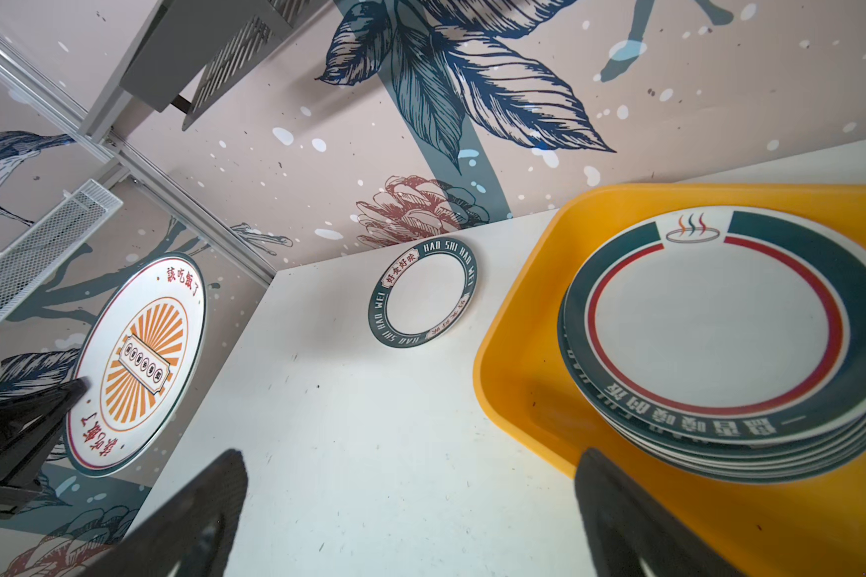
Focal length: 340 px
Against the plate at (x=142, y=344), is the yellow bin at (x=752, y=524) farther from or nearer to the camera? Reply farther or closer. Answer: closer
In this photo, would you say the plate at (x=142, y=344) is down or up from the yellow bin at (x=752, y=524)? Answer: up
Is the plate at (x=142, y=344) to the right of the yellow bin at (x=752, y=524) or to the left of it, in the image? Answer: left
